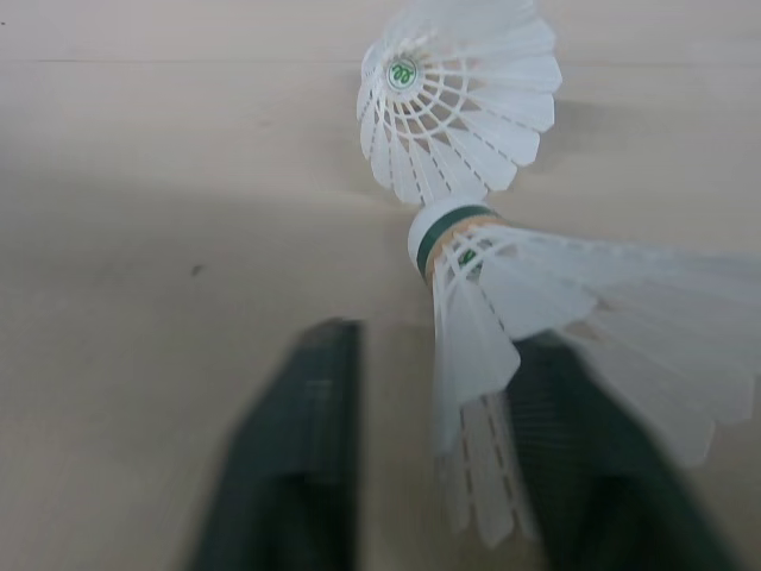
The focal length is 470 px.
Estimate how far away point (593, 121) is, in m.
0.158
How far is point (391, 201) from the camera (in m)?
0.148
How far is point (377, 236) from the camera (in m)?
0.139
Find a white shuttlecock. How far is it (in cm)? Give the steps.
Position in the image: (460, 76)
Endpoints: (358, 101), (553, 101)
Apparent size = 553 - 358 = 195 px
Physical size ≈ 6.1 cm
Depth = focal length * physical size / apparent size = 470 * 6.1 / 195 = 14.7 cm
